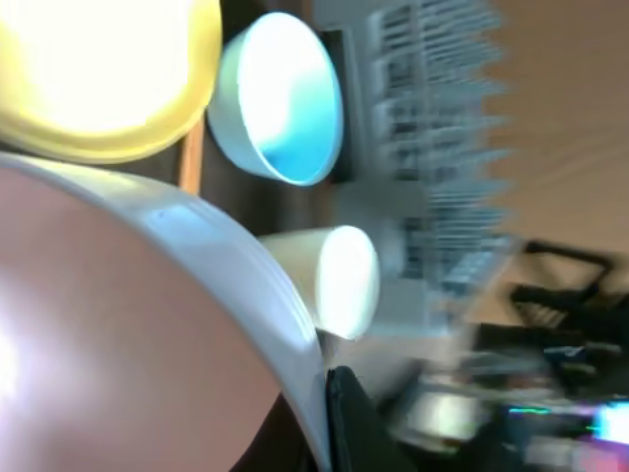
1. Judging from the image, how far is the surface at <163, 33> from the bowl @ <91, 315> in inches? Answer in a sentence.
The Euclidean distance from the surface at <163, 33> to the bowl @ <91, 315> measures 8.4 inches.
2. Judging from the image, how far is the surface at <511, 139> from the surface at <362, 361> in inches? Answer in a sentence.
The Euclidean distance from the surface at <511, 139> to the surface at <362, 361> measures 22.9 inches.
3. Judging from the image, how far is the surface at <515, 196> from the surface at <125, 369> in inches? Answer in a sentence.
The Euclidean distance from the surface at <515, 196> to the surface at <125, 369> measures 34.8 inches.
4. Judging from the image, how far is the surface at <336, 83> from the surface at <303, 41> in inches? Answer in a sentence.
The Euclidean distance from the surface at <336, 83> to the surface at <303, 41> measures 1.6 inches.
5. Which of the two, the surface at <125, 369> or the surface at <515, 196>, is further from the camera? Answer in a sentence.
Comparing the surface at <125, 369> with the surface at <515, 196>, the object at greater depth is the surface at <515, 196>.
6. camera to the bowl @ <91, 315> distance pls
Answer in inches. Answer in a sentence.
The z-distance from the camera to the bowl @ <91, 315> is 4.4 inches.
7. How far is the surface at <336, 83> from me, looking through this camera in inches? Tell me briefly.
The surface at <336, 83> is at a depth of 13.6 inches.
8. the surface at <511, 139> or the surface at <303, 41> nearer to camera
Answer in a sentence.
The surface at <511, 139> and the surface at <303, 41> differ in depth, and the closer of them is the surface at <303, 41>.
